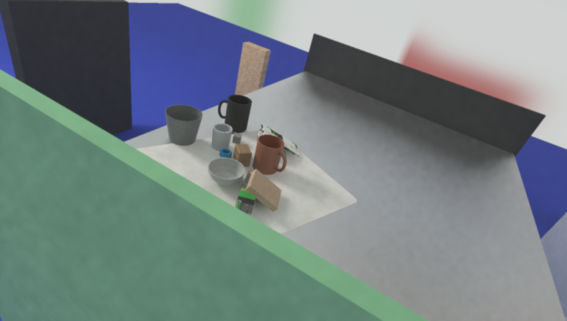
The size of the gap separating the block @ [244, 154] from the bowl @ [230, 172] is 2.6 centimeters.
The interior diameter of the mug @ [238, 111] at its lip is 7.3 centimeters.
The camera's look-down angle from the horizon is 32 degrees.
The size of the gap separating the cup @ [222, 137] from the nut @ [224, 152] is 0.9 centimeters.
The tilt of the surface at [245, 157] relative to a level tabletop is 90 degrees.
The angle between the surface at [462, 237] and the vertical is 90 degrees.
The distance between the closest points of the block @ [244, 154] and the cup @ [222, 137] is 3.8 centimeters.
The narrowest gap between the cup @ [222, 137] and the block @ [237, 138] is 2.1 centimeters.
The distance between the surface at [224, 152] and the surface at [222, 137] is 4.8 centimeters.
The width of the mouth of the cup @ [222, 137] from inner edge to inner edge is 4.9 centimeters.
